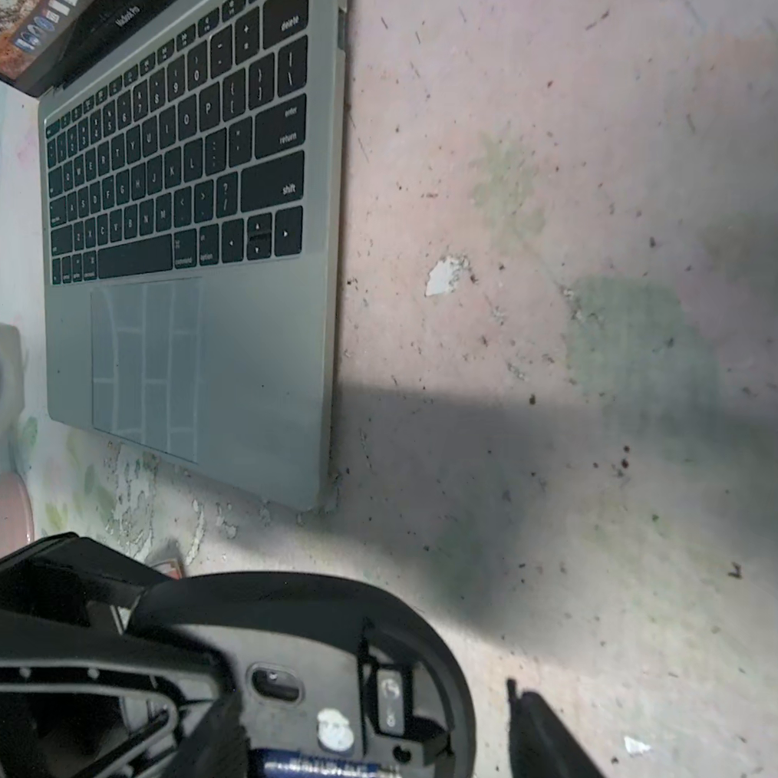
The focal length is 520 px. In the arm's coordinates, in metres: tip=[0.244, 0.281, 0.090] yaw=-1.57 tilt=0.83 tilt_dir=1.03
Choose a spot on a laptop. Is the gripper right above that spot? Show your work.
Laptop: at (175, 50)
Where the gripper would land: (421, 679)
Offset right in the picture ≈ -0.184 m
Offset up in the picture ≈ 0.203 m
Picture right, in the arm's axes = (cos(yaw), sin(yaw)) = (cos(-1.57), sin(-1.57)) = (0.001, -1.000)
Picture up, in the arm's axes = (-sin(yaw), cos(yaw)) = (1.000, 0.001)
Move = offset right × picture right + offset up × picture up = -0.184 × (0.001, -1.000) + 0.203 × (1.000, 0.001) = (0.203, 0.184) m
New position = tip + move = (0.244, 0.281) + (0.203, 0.184) = (0.447, 0.465) m
Length of the move = √(0.203² + 0.184²) = 0.274 m
Lined up (within 0.02 m)? 0.274 ≥ 0.02, so no
